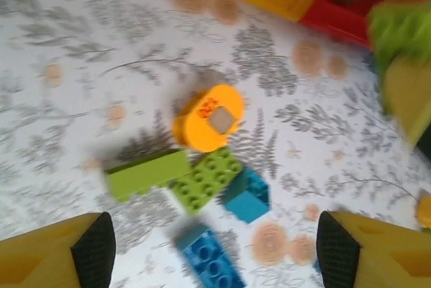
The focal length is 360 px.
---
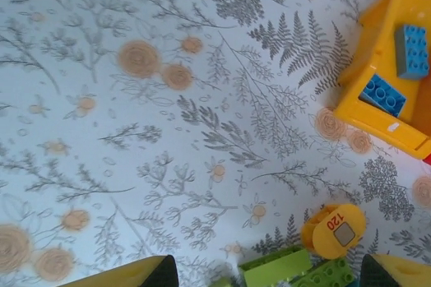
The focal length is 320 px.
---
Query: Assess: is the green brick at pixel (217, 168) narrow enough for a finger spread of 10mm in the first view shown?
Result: No
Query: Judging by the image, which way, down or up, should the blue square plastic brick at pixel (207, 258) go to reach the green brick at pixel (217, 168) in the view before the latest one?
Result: Up
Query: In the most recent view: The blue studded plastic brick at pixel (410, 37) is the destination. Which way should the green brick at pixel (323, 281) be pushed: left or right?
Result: Right
